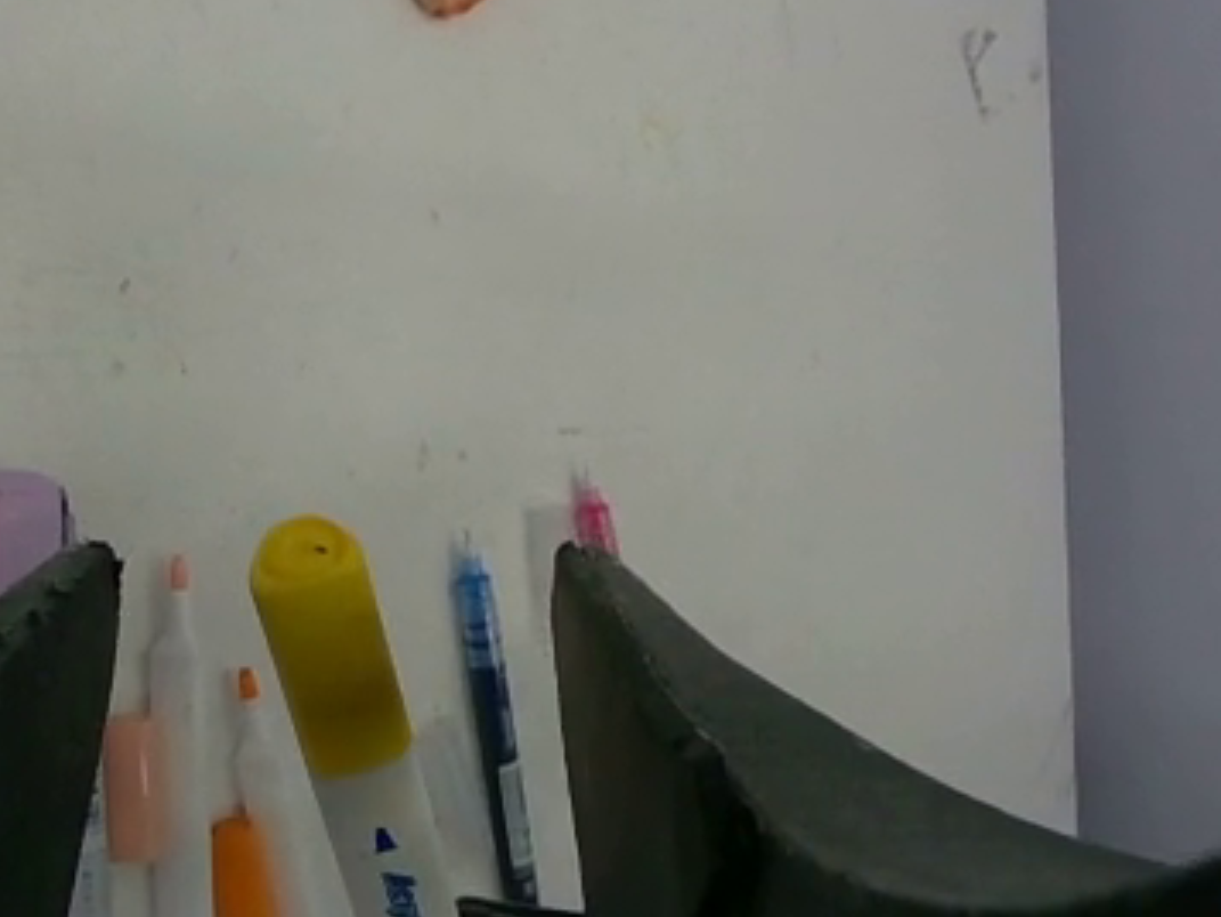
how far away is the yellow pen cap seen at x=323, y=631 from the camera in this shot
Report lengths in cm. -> 14.0 cm
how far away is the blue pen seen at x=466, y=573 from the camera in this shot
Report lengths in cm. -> 36.8 cm
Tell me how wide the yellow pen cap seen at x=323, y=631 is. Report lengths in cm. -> 1.2 cm
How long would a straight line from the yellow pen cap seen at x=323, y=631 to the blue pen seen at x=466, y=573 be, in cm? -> 23.1 cm
